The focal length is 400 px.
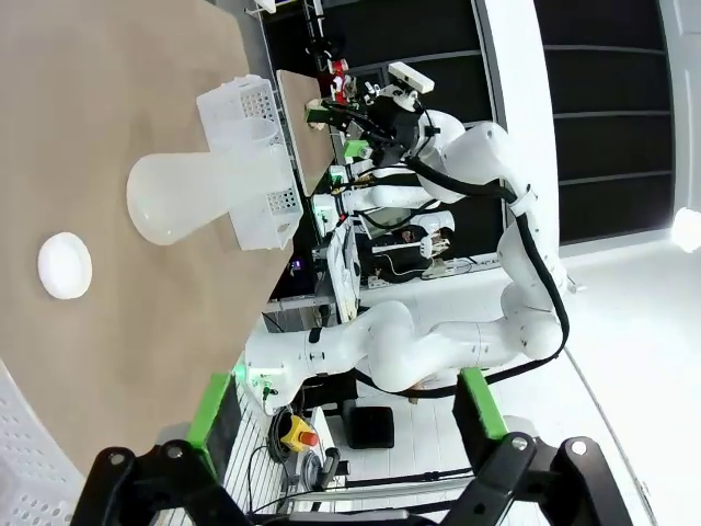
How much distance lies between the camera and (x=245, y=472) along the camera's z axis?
2.539ft

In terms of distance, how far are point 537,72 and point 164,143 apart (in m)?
4.53

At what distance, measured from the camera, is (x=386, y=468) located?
108.83 inches

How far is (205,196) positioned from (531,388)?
3381 mm

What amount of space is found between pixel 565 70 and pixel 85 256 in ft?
16.21

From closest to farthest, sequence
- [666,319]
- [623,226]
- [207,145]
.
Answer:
[207,145] → [666,319] → [623,226]

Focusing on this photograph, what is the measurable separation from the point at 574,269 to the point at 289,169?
193.89 inches

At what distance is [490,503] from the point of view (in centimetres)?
7.6

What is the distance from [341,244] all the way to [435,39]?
2.94 meters

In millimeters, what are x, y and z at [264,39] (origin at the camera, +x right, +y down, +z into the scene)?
(-912, -2524, 3785)

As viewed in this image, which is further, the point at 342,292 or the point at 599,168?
the point at 599,168

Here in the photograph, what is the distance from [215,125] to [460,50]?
4.20 metres

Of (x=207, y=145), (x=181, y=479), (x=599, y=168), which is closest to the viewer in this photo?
(x=181, y=479)

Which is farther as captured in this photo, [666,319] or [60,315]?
[666,319]

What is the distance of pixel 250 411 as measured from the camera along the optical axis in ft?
2.81

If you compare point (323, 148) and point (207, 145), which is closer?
point (207, 145)

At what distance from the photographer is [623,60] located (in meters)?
3.55

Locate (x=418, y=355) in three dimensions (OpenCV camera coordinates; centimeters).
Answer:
(15.0, 17.9, 81.3)

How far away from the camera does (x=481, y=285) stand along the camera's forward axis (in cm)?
470.4

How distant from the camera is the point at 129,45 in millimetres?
368

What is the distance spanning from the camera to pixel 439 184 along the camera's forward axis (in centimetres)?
65.3

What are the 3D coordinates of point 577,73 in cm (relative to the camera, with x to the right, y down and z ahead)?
(268.6, -229.4, 369.2)

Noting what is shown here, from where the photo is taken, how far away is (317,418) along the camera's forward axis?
121.3 cm
